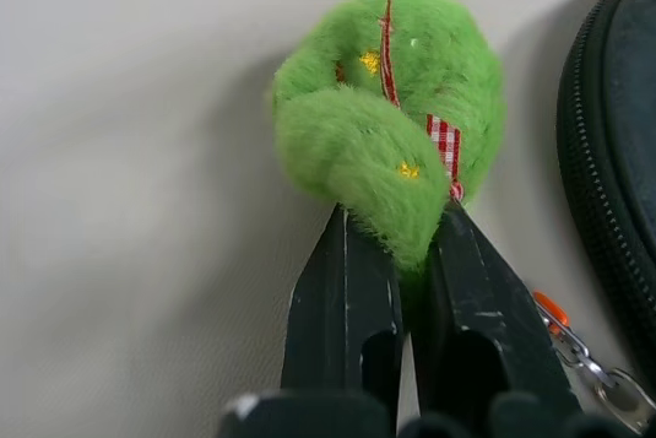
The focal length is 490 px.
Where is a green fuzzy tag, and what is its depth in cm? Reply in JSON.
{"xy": [388, 117], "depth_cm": 8.3}
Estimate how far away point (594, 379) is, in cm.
10.6
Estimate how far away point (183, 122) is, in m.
0.137
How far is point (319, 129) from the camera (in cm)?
8.0
